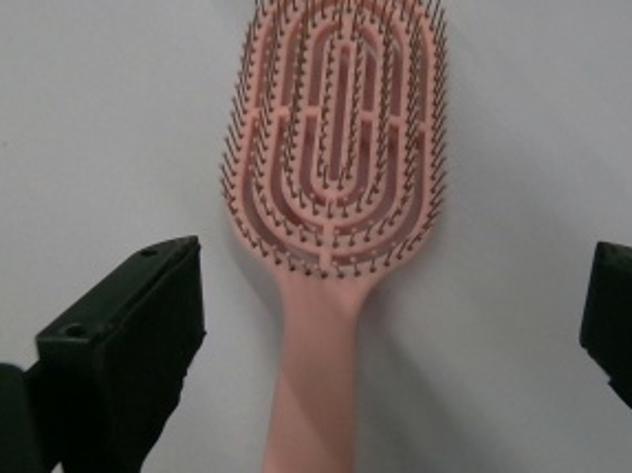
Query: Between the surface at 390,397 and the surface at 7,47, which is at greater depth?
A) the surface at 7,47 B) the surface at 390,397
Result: A)
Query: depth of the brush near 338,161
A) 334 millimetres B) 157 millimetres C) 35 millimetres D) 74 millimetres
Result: B)
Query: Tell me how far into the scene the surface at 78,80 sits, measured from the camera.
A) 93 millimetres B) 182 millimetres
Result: B)
